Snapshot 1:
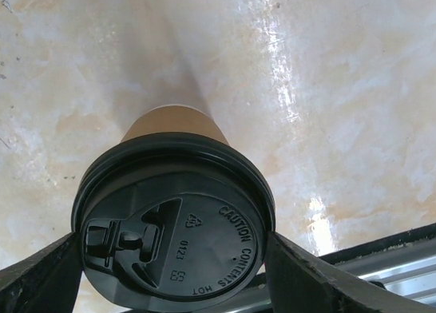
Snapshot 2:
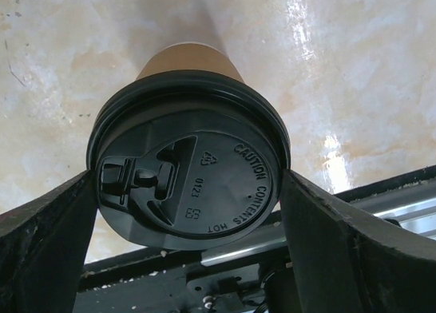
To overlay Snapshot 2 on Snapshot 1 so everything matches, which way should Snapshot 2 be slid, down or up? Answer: down
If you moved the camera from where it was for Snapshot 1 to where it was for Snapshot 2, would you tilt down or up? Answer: down
